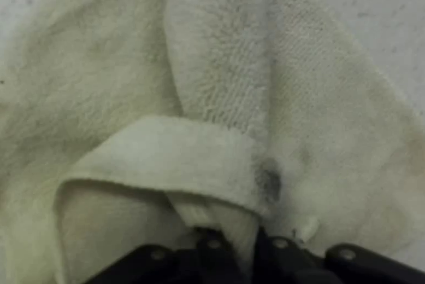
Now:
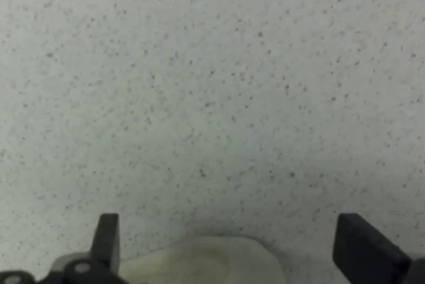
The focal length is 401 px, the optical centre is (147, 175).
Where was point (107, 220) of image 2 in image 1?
on the gripper
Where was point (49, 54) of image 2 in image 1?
out of view
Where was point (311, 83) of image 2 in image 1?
out of view
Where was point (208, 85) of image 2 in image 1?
out of view
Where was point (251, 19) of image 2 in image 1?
out of view
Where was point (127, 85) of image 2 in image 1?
out of view
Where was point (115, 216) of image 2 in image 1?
on the gripper
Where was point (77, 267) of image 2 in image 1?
on the gripper
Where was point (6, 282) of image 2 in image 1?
on the gripper
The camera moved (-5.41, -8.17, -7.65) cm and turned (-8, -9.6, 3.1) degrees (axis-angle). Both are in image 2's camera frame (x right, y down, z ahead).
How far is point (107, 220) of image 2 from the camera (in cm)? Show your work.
Same point in image 1: it moves with the camera, so can't triangulate
Estimated depth ≈ 14.7 cm
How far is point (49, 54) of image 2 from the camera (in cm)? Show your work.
Same point in image 1: out of view, so can't triangulate
Estimated depth ≈ 19.6 cm
